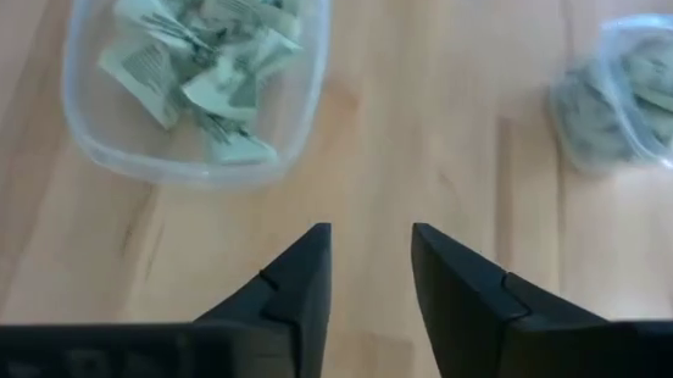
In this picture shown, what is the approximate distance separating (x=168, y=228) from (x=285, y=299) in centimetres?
13.5

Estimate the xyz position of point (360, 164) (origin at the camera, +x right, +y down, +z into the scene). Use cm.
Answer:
(1.3, -1.4, 21.3)

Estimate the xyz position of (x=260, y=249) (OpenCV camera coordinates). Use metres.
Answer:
(-0.036, 0.029, 0.190)

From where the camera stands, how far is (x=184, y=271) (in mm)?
180

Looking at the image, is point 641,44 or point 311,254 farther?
point 641,44

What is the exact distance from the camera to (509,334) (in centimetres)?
5.8

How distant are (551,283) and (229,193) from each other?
184mm

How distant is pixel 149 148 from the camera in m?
0.189

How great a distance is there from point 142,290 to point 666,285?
0.297 metres

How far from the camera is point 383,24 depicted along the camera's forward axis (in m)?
0.239

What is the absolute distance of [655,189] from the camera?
10.20 inches

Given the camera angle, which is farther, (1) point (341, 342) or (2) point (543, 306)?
(1) point (341, 342)

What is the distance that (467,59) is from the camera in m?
0.248

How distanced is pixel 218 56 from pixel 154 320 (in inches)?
4.69

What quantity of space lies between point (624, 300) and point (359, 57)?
212mm

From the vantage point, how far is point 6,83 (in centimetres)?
18.1

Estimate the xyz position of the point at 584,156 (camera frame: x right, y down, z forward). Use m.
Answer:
(0.157, -0.021, 0.247)

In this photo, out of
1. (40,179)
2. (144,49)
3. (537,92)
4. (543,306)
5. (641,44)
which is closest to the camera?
(543,306)

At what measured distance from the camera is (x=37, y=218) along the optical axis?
171mm

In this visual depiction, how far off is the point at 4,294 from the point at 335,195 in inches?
5.78

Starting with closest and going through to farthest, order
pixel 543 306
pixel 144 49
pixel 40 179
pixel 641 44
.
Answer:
pixel 543 306
pixel 144 49
pixel 40 179
pixel 641 44

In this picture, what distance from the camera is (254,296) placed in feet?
0.219

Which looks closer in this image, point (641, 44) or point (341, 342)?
point (341, 342)
